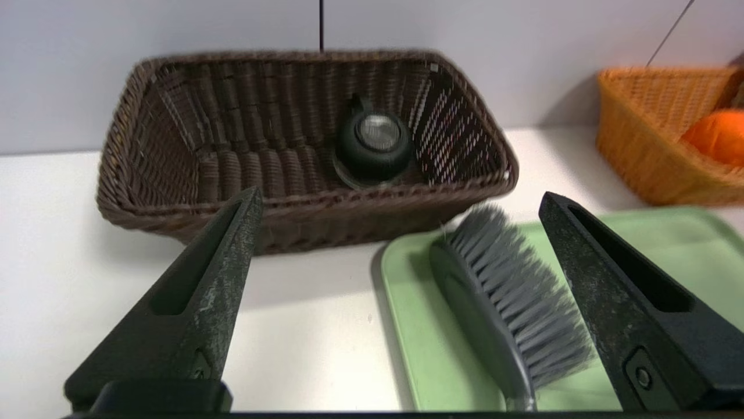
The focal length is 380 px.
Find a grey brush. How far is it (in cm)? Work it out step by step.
Pixel: (510, 301)
Endpoints: (462, 221), (556, 379)
Apparent span = √((556 − 462)² + (379 − 221)²) = 184 px
Physical span ≈ 13.6 cm
Distance from the camera = focal length × physical span ÷ apparent span = 380 × 13.6 ÷ 184 = 28.1 cm
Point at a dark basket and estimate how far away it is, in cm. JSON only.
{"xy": [225, 123], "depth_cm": 38.0}
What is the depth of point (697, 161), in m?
0.347
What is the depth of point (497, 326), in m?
0.256
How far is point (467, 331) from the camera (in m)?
0.289
